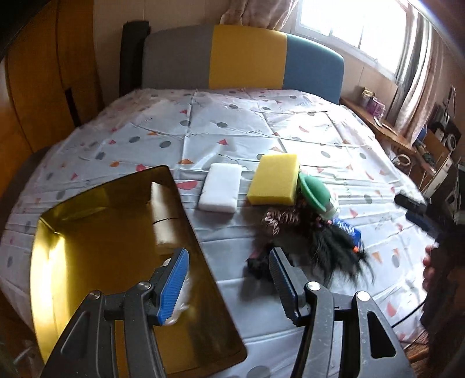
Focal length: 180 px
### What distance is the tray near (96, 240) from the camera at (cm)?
22.1

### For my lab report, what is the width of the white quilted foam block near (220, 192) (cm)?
5.6

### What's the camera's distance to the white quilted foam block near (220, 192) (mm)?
276

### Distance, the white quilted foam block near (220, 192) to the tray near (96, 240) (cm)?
21.8

